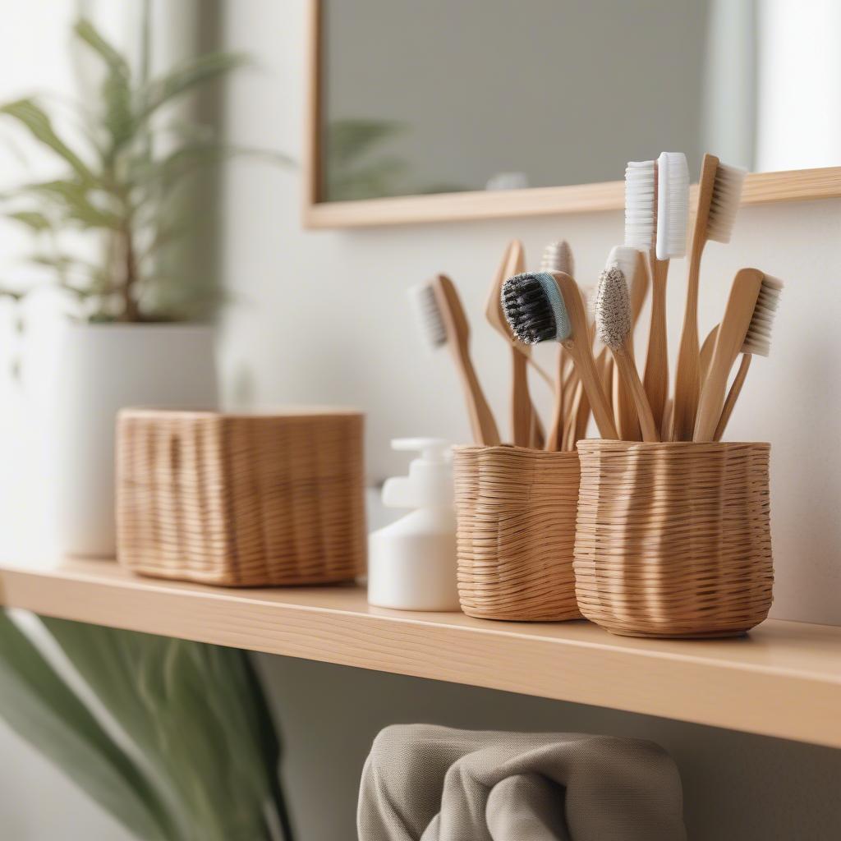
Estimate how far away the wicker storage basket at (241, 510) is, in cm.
137.2
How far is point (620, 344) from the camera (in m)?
1.176
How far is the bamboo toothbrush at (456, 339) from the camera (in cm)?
133.4
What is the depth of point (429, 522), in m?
1.282
